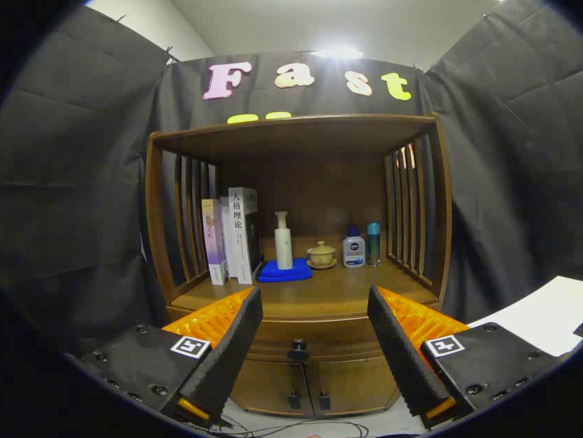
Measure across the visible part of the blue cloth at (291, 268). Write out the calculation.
Physical size ≈ 12.4 cm
Edges: (260, 272), (309, 267)
Size in pixels = √((309 − 260)² + (272 − 267)²) = 49 px
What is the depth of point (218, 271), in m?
0.475
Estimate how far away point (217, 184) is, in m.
0.656
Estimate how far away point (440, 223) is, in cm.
36.2
